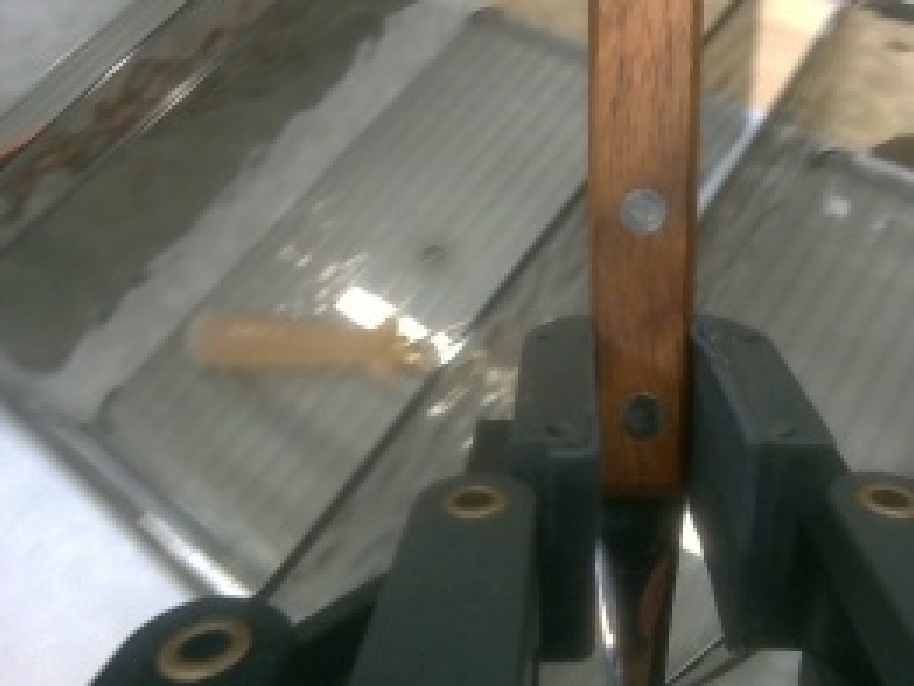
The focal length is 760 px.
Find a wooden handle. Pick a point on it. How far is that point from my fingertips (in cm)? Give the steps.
Where the fingertips would meet: at (633, 370), depth ≈ 11.2 cm
Wooden handle: at (653, 316), depth ≈ 8.6 cm
Ahead = object depth − fingertip depth = 8.6 − 11.2 = -2.6 cm
Right of the fingertips ≈ 0.0 cm
Down from the fingertips ≈ -0.8 cm
Total distance = √(ahead² + right² + down²) = √((-2.6)² + 0.0² + (-0.8)²) = 2.7 cm
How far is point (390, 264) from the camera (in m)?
0.312
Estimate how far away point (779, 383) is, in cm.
8.1
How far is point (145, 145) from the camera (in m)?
0.269
